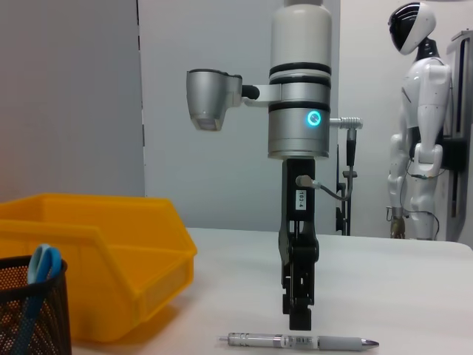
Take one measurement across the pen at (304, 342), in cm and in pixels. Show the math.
Real span ~ 14.9 cm
Endpoints: (219, 339), (378, 345)
Span in pixels = sqrt((378 - 219)**2 + (345 - 339)**2) = 159 px
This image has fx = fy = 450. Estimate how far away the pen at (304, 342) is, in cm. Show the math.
Depth = focal length * real span / span in pixels = 450 * 14.9 / 159 = 42.2 cm
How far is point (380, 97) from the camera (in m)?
2.49
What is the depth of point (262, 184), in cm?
91.8
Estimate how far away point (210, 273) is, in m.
0.63
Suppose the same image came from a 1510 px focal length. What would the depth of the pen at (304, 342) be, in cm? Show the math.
Depth = focal length * real span / span in pixels = 1510 * 14.9 / 159 = 141.5 cm
